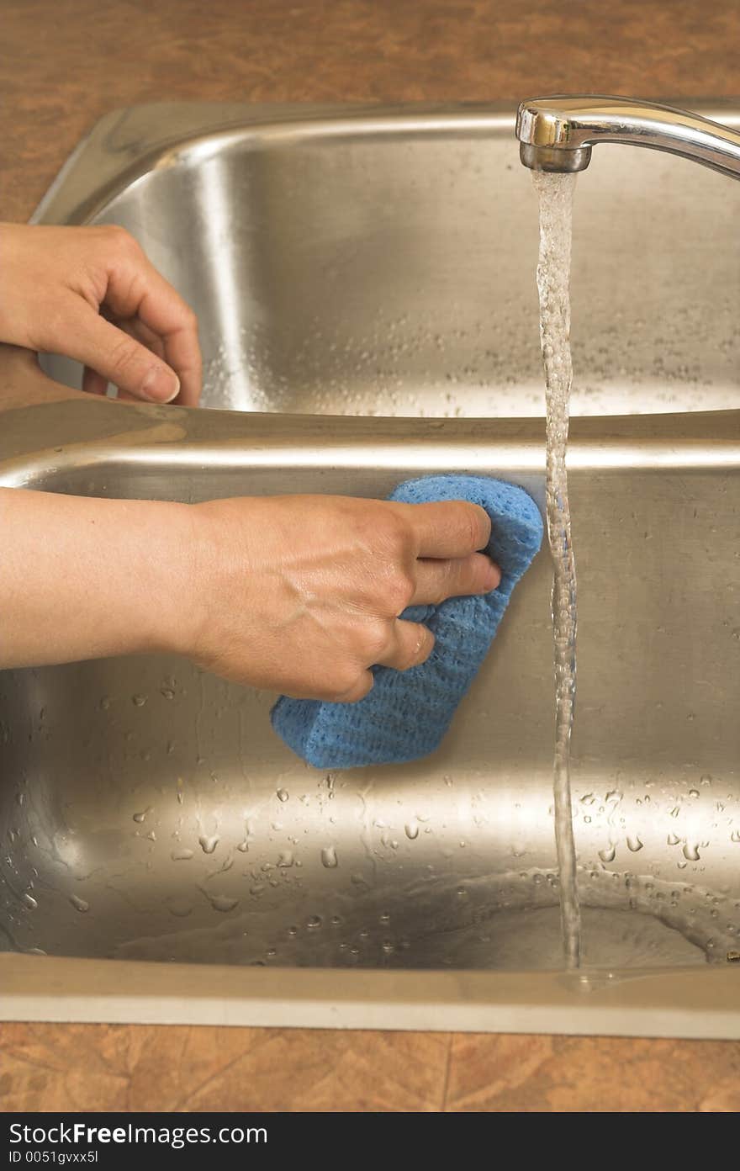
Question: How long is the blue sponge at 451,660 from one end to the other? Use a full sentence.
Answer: At full length, the blue sponge at 451,660 measures close to 0.115 m.

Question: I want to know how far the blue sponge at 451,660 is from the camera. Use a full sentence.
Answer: From the viewpoint of this photo, the blue sponge at 451,660 is 0.639 m away.

